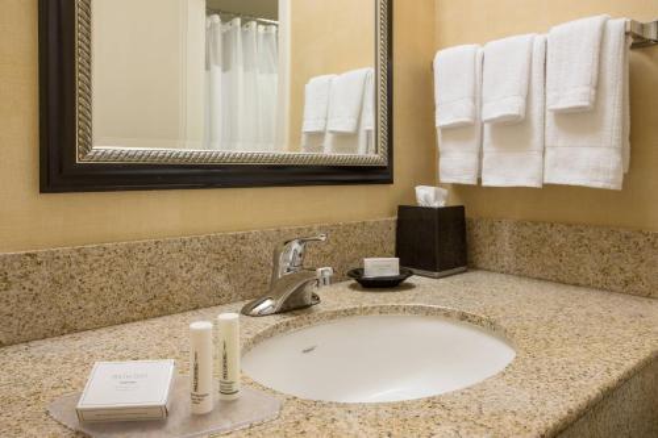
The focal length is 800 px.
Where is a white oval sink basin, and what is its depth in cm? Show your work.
Location: (377, 359)
Opposite edges: (242, 365), (513, 351)
Size in the image = √((513 - 242)² + (365 - 351)²) = 271 px
Physical size ≈ 45.3 cm
Depth = focal length × physical size / size in the image = 800 × 45.3 / 271 = 133.7 cm
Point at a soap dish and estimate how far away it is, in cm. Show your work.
Location: (379, 279)
Opposite edges: (349, 276), (412, 274)
Size in the image = √((412 - 349)² + (276 - 274)²) = 63 px
Physical size ≈ 11.5 cm
Depth = focal length × physical size / size in the image = 800 × 11.5 / 63 = 146.0 cm
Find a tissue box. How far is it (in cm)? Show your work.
Location: (432, 240)
Opposite edges: (399, 207), (463, 271)
Size in the image = √((463 - 399)² + (271 - 207)²) = 91 px
Physical size ≈ 18.0 cm
Depth = focal length × physical size / size in the image = 800 × 18.0 / 91 = 158.2 cm
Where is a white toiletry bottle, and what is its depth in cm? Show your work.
Location: (200, 367)
Opposite edges: (200, 321), (202, 413)
Size in the image = √((202 - 200)² + (413 - 321)²) = 92 px
Physical size ≈ 11.1 cm
Depth = focal length × physical size / size in the image = 800 × 11.1 / 92 = 96.5 cm
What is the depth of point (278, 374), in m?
1.256
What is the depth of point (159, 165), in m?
1.274
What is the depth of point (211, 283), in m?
1.332
